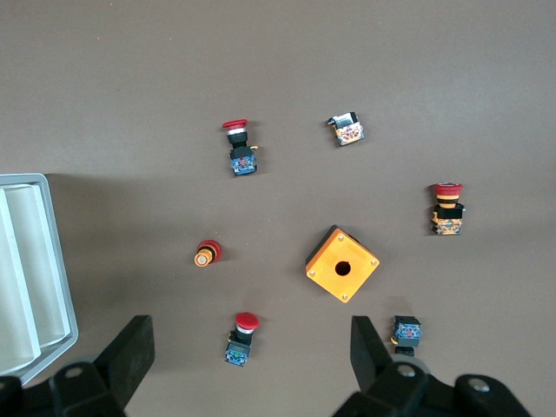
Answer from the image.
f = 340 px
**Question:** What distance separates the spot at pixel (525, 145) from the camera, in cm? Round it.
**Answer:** 49 centimetres.

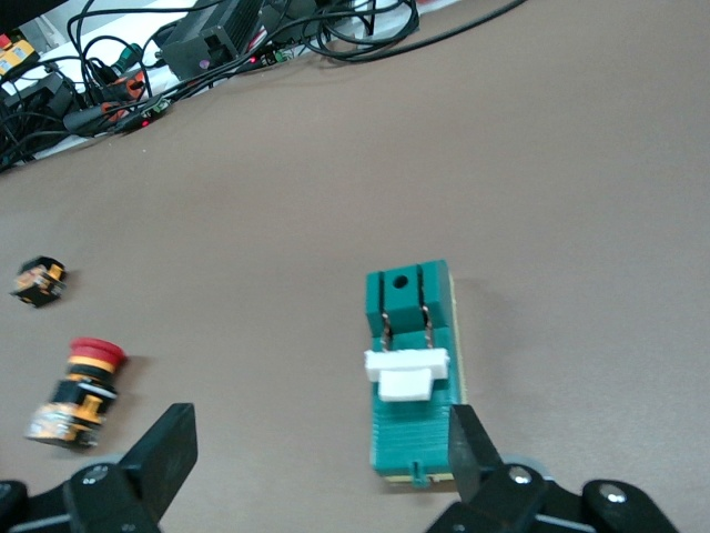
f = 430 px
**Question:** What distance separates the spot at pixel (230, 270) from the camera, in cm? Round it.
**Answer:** 37 centimetres.

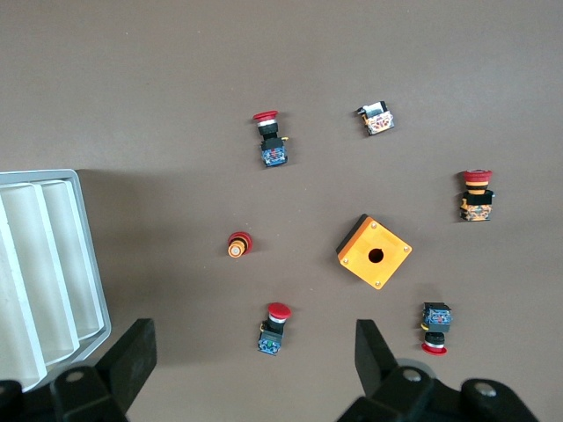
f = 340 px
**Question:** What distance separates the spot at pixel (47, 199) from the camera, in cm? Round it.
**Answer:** 50 centimetres.

